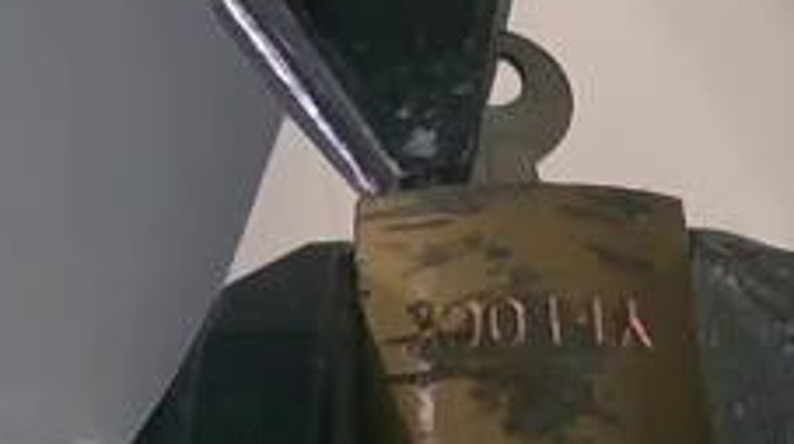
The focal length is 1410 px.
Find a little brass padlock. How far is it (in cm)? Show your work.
Pixel: (536, 414)
Edges: (373, 367), (699, 362)
Apparent size = √((699 - 373)² + (367 - 362)²) = 326 px
Physical size ≈ 2.1 cm
Depth = focal length × physical size / apparent size = 1410 × 2.1 / 326 = 9.1 cm
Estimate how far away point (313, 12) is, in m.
0.108
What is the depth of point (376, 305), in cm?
9.2
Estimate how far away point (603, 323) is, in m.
0.090
